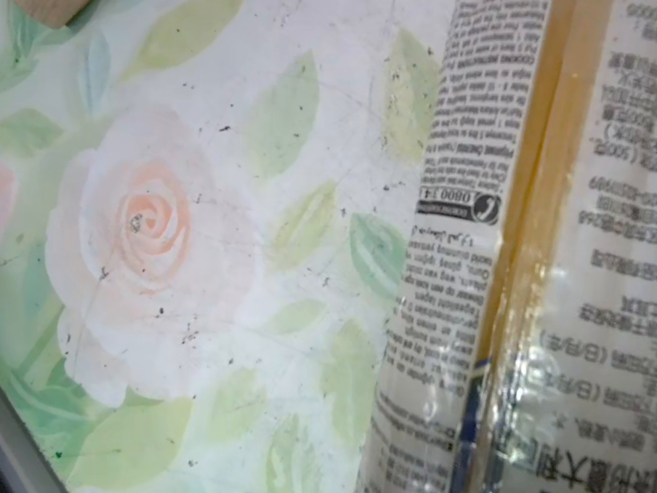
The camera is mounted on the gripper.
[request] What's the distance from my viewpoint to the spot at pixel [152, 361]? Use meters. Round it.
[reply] 0.21 meters
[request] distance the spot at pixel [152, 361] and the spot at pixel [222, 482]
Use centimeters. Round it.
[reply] 5 centimeters
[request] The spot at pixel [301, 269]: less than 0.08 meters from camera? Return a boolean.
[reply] False
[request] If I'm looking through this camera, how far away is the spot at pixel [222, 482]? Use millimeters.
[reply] 188 millimeters
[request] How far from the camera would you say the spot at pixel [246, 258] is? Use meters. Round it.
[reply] 0.19 meters
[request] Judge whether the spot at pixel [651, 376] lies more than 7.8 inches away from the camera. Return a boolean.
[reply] False
